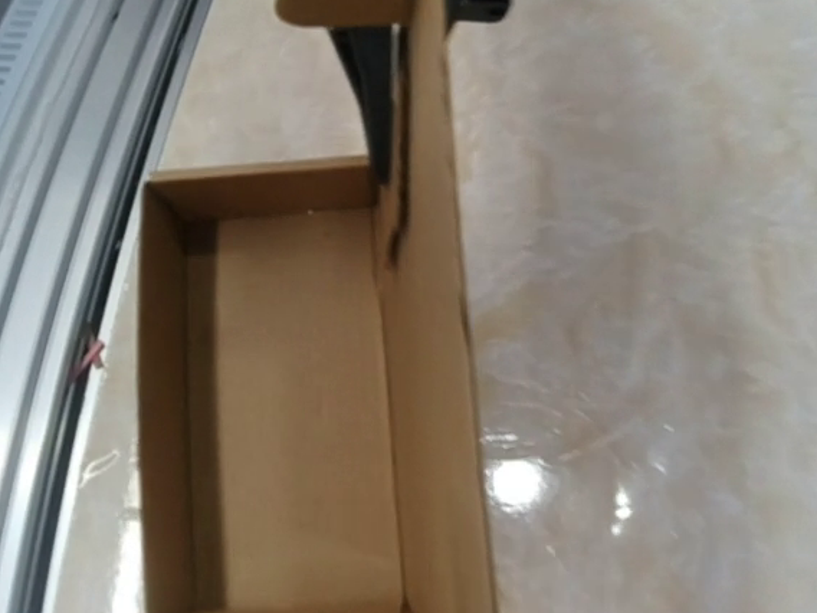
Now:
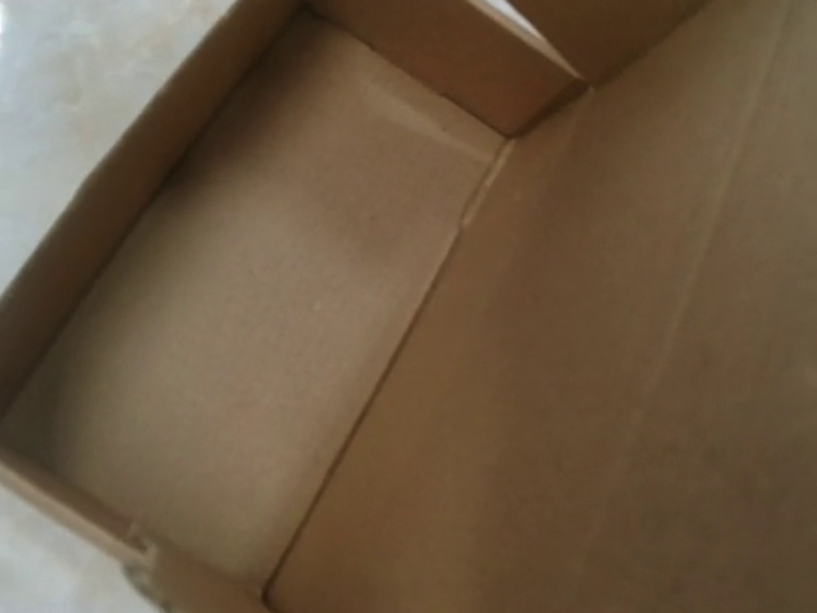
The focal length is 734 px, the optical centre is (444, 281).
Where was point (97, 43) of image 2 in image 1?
hidden
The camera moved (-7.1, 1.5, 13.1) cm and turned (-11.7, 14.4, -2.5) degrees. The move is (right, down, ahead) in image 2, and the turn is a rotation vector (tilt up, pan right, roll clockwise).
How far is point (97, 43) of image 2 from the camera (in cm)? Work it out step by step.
Match in image 1: hidden, so can't triangulate
Depth ~ 21.8 cm
